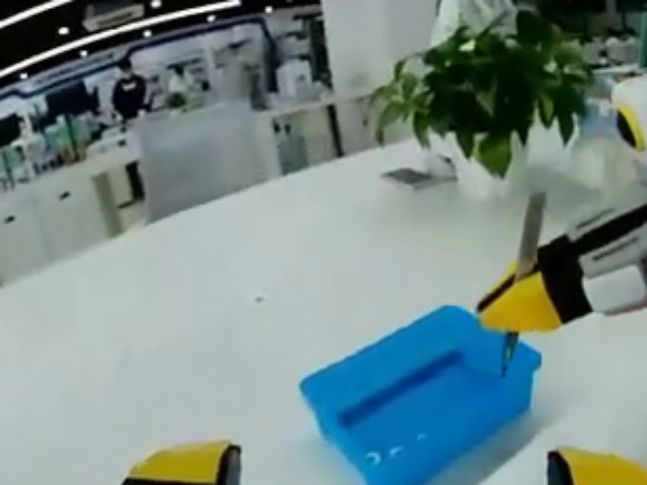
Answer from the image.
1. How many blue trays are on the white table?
One
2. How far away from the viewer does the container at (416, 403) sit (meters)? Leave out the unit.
0.37
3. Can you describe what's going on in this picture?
A robot gripper with yellow tips holds a slim pen-like tool over a blue tray on a white table. A leafy green plant in a white pot stands farther back on the table. Behind it is a room with counters, cluttered worktops and a person in dark clothing.
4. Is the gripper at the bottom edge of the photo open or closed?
It is open.
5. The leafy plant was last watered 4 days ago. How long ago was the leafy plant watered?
4 days ago
